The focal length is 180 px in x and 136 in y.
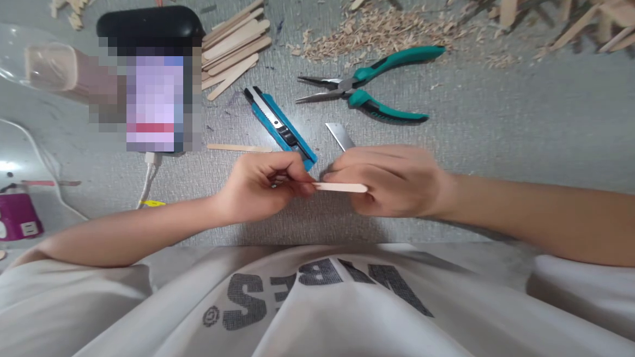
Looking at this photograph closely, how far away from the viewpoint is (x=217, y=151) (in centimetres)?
21.5

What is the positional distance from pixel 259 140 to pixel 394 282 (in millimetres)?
257

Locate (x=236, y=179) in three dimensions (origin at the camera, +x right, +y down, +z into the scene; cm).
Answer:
(-7.4, 0.1, 14.9)

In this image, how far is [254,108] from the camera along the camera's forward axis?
0.210 m

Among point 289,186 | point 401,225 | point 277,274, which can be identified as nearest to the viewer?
point 289,186

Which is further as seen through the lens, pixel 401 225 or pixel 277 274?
pixel 401 225

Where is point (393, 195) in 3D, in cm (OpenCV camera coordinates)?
(5.0, 1.7, 14.6)

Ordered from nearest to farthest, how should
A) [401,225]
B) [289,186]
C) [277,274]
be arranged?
[289,186], [277,274], [401,225]

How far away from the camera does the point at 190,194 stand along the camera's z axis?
0.214 meters

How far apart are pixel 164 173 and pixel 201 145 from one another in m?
0.080

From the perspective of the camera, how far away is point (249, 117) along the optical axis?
219mm

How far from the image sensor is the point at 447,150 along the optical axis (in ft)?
0.905

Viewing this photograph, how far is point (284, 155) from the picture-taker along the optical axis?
0.156 metres

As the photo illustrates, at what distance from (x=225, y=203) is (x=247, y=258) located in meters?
0.138

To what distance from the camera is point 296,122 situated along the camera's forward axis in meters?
0.233

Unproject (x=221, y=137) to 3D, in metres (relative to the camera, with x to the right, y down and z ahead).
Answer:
(-0.127, -0.075, 0.214)

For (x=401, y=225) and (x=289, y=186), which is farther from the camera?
(x=401, y=225)

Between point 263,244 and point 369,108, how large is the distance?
0.272 metres

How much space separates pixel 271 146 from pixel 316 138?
6.0 centimetres

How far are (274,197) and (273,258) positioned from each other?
0.124 metres

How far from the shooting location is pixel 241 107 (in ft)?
0.710

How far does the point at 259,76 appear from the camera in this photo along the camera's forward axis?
0.217 metres
